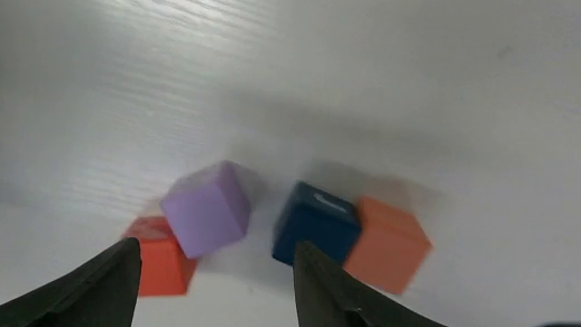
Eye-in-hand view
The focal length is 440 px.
Q: If columns are counted from the image's left edge, is the red block at [160, 257]'s column number minus the dark blue block at [315, 221]'s positive or negative?
A: negative
Q: In an image editor, if I drag the gripper horizontally until it overlaps the orange block at [387, 244], which direction, left or right, do I drag?
A: right
Q: If this photo were flipped horizontally, which side would the orange block at [387, 244] be on, right or left?
A: left
Q: After a horizontal flip of the image, would the dark blue block at [315, 221] sit on the right side of the purple block at [208, 209]?
A: no
